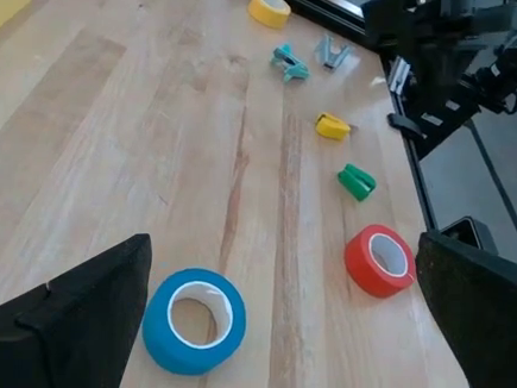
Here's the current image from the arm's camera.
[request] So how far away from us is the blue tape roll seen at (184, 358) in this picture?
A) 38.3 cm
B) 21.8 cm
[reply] B
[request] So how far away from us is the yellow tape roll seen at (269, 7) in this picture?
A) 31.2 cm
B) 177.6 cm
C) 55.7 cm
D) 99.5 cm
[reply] C
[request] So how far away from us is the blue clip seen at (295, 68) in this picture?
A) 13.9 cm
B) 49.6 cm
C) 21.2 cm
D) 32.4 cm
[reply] B
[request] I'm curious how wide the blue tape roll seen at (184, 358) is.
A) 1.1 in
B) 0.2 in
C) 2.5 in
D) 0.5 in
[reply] C
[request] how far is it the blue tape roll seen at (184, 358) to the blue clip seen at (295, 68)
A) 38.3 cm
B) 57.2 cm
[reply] A
